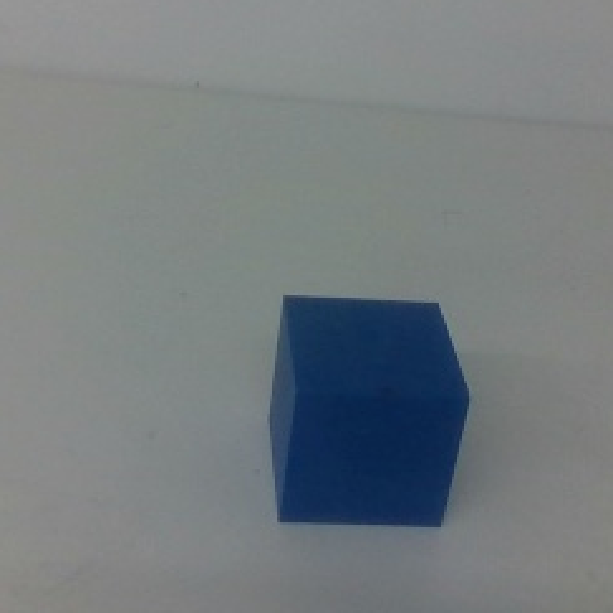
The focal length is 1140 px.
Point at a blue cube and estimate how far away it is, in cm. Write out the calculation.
Position in the image: (372, 397)
Endpoints: (364, 522), (374, 300)
Apparent size = √((374 − 364)² + (522 − 300)²) = 222 px
Actual size ≈ 6.7 cm
Distance = focal length × actual size / apparent size = 1140 × 6.7 / 222 = 34.4 cm
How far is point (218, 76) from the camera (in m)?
0.630
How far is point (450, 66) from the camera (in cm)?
62.2
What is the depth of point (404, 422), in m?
0.321
